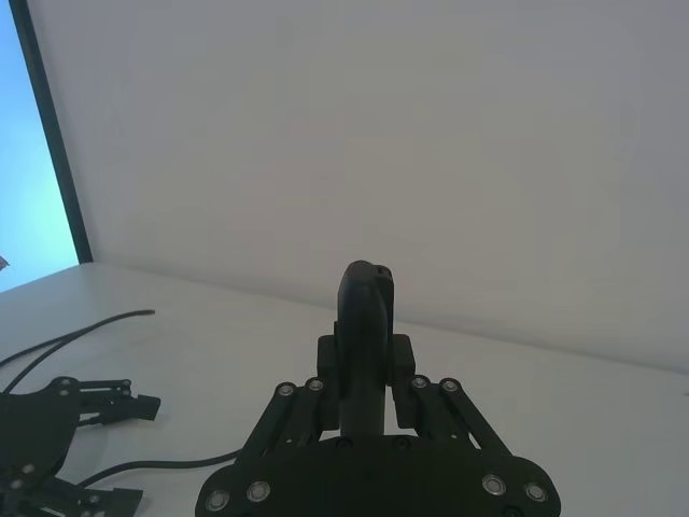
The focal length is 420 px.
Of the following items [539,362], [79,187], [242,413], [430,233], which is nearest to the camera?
[242,413]

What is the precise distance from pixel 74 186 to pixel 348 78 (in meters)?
0.554

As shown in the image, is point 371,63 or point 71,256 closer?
point 371,63

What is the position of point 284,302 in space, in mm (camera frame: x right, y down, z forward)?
(-85, 60, 586)

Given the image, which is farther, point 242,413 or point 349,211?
point 349,211

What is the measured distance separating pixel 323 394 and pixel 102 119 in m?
0.681

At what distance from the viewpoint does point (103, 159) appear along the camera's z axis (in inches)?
26.87

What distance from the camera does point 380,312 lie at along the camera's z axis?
148 mm

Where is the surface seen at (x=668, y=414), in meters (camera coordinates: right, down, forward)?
(0.286, 0.138, 0.372)

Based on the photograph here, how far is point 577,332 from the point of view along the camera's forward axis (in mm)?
474

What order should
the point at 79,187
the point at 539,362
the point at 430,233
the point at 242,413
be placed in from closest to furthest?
1. the point at 242,413
2. the point at 539,362
3. the point at 430,233
4. the point at 79,187

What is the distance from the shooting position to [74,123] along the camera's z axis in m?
0.678

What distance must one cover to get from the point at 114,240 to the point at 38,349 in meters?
0.296

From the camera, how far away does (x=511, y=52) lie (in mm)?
403

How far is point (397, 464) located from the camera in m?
0.102

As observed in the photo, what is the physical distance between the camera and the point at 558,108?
405mm

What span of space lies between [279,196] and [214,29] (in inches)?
8.64

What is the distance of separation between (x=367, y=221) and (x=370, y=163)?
7.3 centimetres

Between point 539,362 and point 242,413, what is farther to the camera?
point 539,362

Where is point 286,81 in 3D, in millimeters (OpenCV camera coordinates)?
(-72, -213, 507)

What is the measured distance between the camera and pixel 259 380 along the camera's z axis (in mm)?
425

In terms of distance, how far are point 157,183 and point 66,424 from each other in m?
0.474

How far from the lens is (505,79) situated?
0.413m
